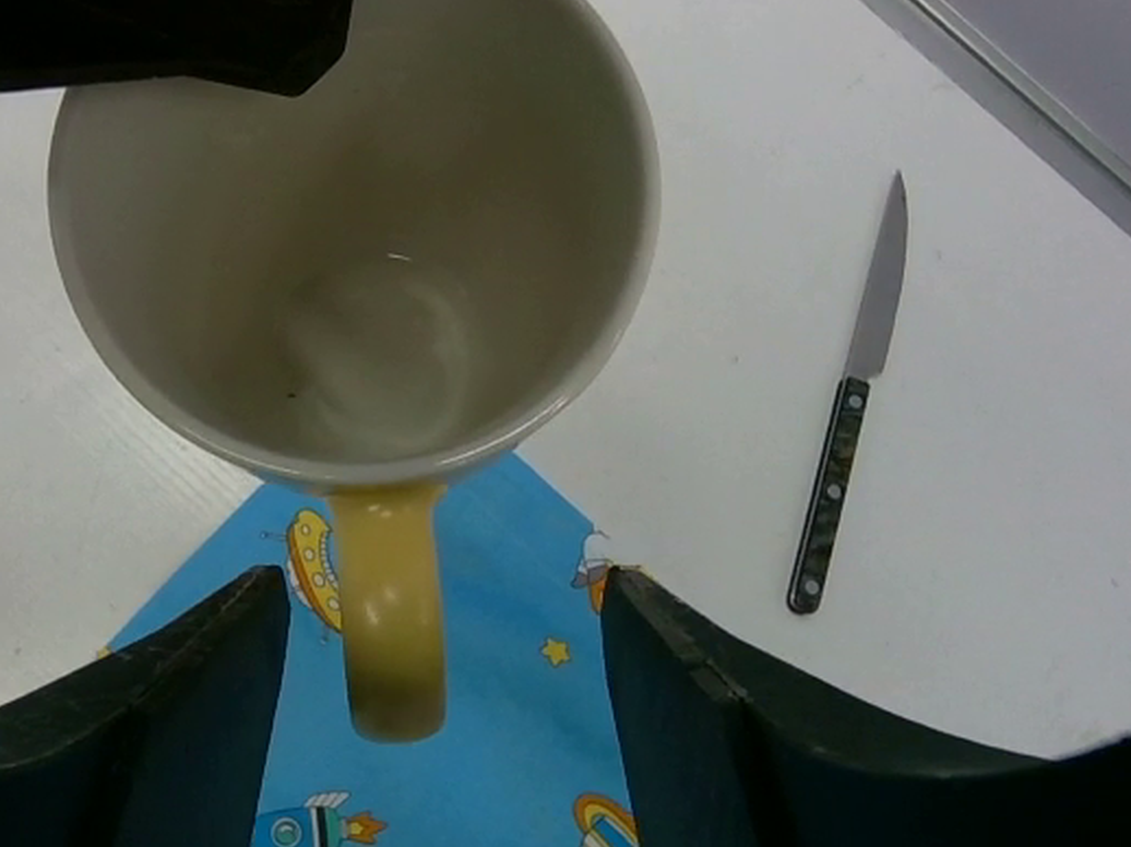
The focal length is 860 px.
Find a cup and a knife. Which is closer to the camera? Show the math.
Cup: at (356, 280), depth ≈ 19.3 cm
Knife: at (872, 337), depth ≈ 41.3 cm
Compare the depths: 19.3 < 41.3
Closer: cup
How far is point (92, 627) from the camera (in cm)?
33.8
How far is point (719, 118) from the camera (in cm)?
43.0
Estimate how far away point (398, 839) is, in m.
0.33
